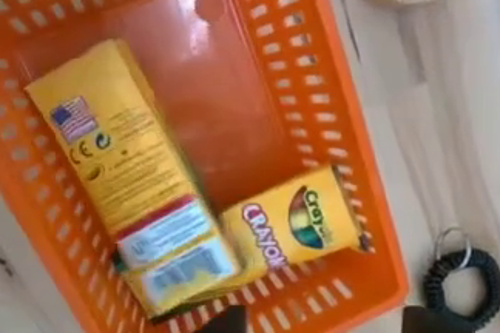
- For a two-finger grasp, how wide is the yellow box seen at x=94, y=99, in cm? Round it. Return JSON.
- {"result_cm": 4}
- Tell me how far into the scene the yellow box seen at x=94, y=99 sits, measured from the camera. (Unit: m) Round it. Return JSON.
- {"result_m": 0.18}
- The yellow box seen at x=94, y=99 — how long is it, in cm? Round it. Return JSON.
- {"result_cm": 9}
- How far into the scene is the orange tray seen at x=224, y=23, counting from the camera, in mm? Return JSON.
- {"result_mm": 200}
